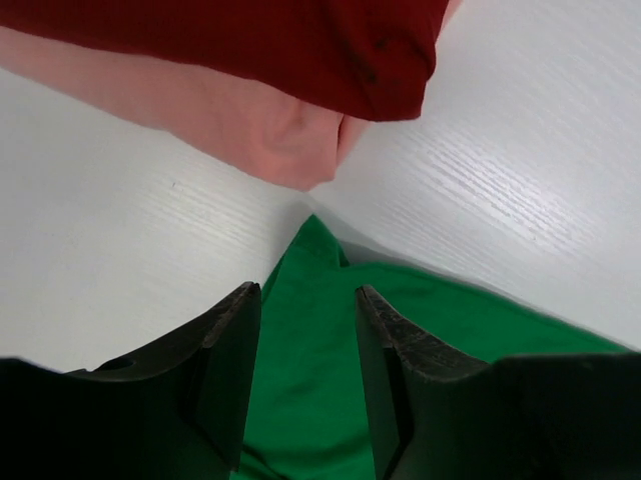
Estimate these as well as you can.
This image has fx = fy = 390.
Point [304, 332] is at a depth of 0.24m.
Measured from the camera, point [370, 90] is 0.15m away.
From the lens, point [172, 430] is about 0.06m away.
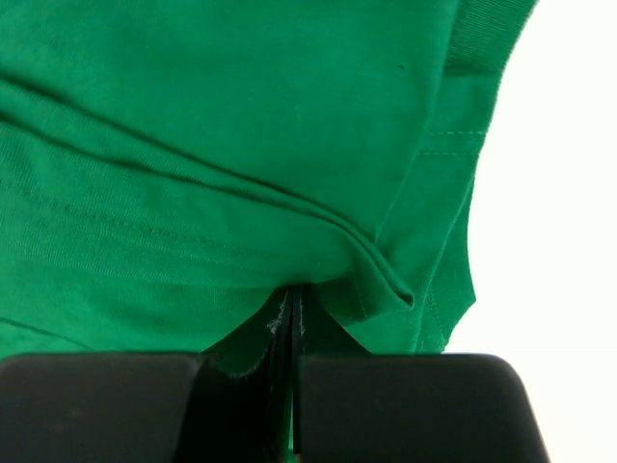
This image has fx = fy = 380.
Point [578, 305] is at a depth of 0.16m.
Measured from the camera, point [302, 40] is 0.11m away.
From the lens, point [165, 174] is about 0.13m away.
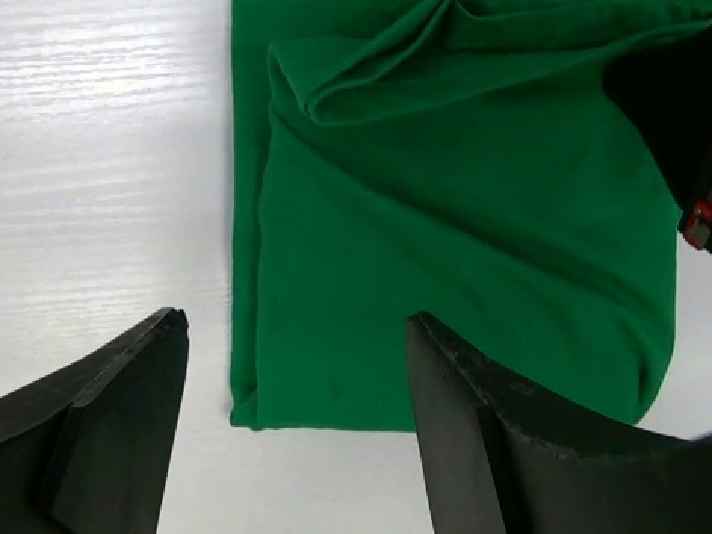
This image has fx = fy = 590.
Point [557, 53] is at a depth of 0.24m.
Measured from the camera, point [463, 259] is 0.26m away.
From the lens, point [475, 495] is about 0.09m away.
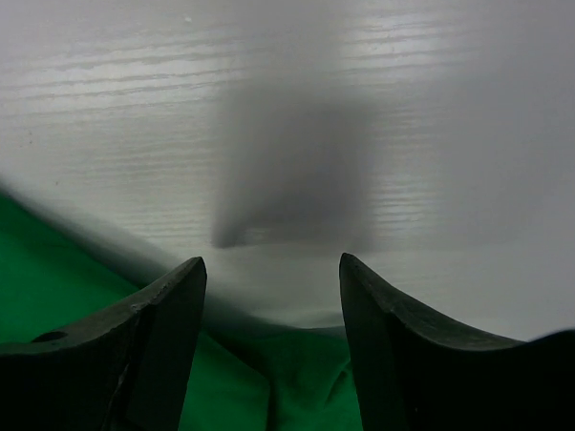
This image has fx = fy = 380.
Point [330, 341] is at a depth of 0.18m.
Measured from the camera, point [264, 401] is 0.15m away.
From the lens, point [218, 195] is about 0.15m away.
